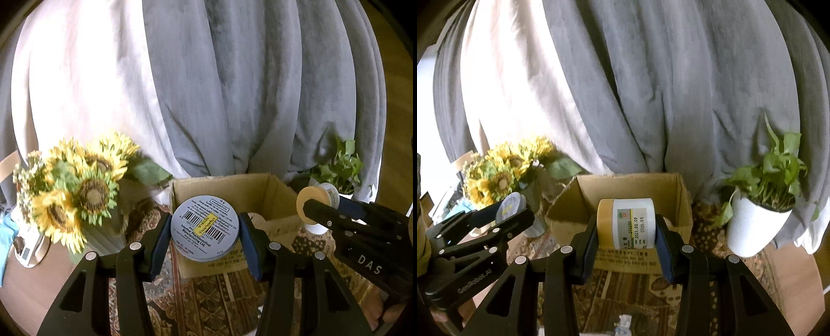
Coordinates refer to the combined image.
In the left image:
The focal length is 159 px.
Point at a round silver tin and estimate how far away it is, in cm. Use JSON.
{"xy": [204, 227], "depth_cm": 10.1}
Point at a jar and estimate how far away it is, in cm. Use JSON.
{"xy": [307, 194], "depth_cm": 13.1}
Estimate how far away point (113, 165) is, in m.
0.221
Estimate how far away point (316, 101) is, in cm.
30.0
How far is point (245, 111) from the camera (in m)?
0.317
